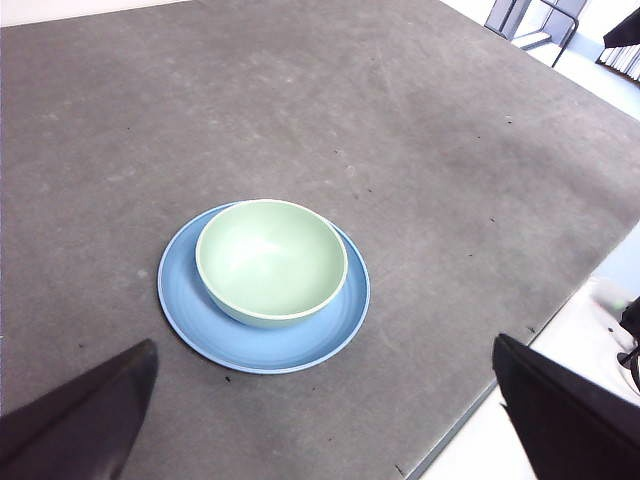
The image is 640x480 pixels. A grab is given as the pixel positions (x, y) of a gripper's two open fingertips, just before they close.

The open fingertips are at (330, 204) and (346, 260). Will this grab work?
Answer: No

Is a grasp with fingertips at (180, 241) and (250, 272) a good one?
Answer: Yes

